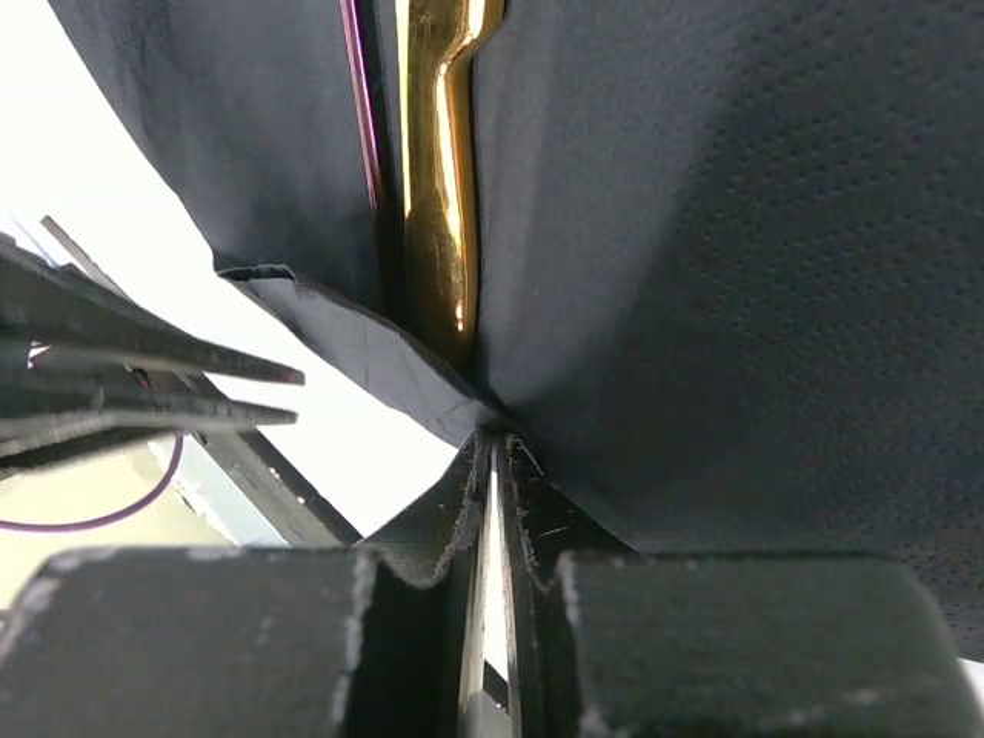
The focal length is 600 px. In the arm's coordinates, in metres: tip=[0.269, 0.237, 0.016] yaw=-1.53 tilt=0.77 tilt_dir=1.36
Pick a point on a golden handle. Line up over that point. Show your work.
Golden handle: at (442, 31)
Going straight down, the gripper lands at: (499, 436)
Offset right in the picture ≈ -0.002 m
Offset up in the picture ≈ 0.091 m
Picture right, in the arm's axes = (cos(yaw), sin(yaw)) = (cos(-1.53), sin(-1.53)) = (0.041, -0.999)
Picture up, in the arm's axes = (-sin(yaw), cos(yaw)) = (0.999, 0.041)
Move = offset right × picture right + offset up × picture up = -0.002 × (0.041, -0.999) + 0.091 × (0.999, 0.041) = (0.091, 0.006) m
Goal = tip + move = (0.269, 0.237) + (0.091, 0.006) = (0.360, 0.243) m
Length of the move = √(0.091² + 0.006²) = 0.091 m
Lined up to begin with (within 0.02 m)? 0.091 ≥ 0.02, so no
